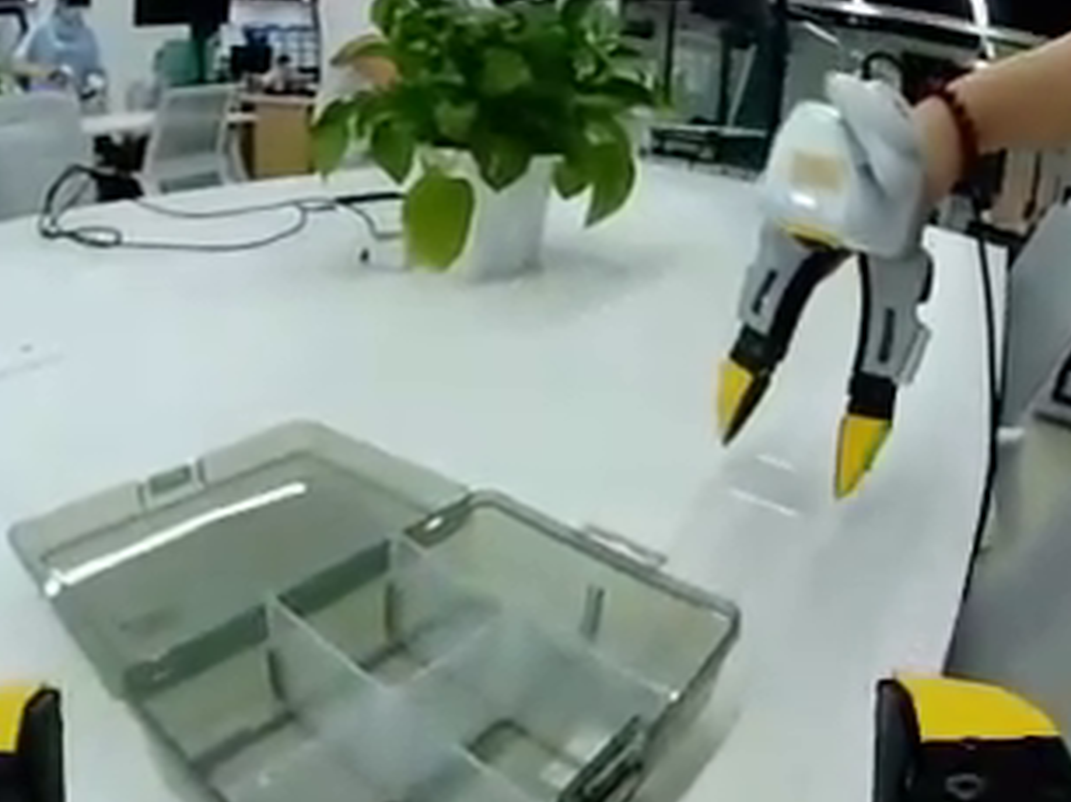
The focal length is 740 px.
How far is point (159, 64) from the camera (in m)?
3.548
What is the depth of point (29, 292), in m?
0.638
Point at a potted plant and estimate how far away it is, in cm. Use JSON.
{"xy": [509, 106], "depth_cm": 66.2}
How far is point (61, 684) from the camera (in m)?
0.225
